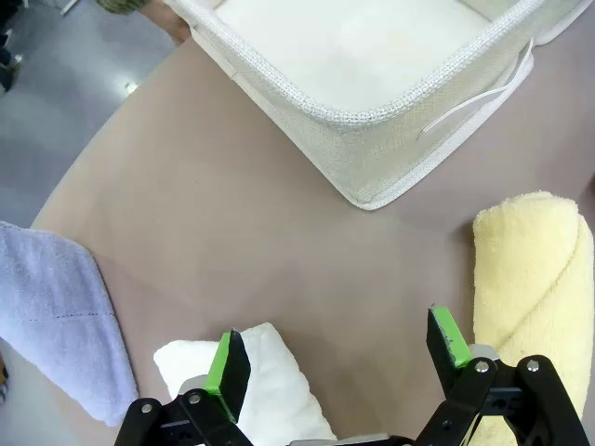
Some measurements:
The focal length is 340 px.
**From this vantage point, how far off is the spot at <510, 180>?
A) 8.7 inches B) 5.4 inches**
A) 8.7 inches

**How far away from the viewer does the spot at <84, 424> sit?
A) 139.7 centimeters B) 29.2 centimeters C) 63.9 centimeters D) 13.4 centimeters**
B) 29.2 centimeters

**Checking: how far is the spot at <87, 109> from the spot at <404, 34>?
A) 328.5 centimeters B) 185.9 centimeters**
B) 185.9 centimeters

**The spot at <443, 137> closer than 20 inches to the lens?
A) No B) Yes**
B) Yes

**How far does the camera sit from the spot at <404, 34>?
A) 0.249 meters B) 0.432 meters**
A) 0.249 meters

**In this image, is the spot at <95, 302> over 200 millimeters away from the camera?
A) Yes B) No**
A) Yes

